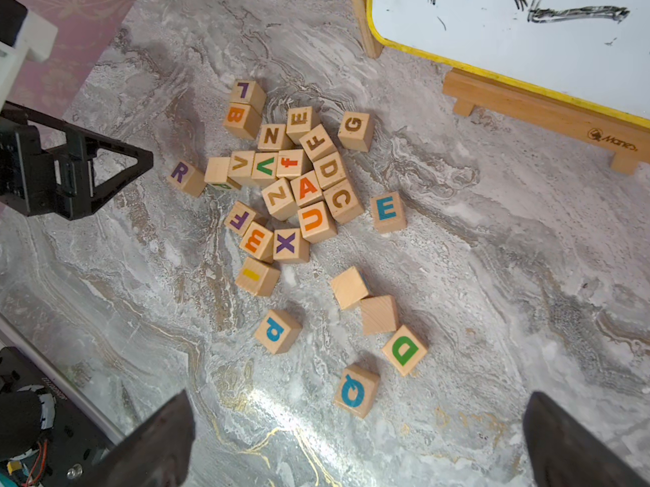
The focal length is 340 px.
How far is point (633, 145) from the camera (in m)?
0.267
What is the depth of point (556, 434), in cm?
8.0
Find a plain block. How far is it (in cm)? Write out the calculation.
Pixel: (379, 314)
Edges: (362, 317), (398, 311)
Size in the image = √((398 - 362)² + (317 - 311)²) = 36 px
Physical size ≈ 3.3 cm
Distance = focal length × physical size / size in the image = 340 × 3.3 / 36 = 31.2 cm
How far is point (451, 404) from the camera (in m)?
0.300
